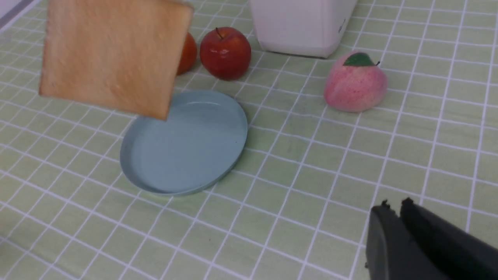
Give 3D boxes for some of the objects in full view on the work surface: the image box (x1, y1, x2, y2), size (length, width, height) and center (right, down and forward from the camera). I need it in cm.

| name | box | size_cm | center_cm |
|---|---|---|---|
| pink peach | [324, 51, 388, 112] | [7.2, 4.8, 7.9] | [13.9, -6.4, 45.7] |

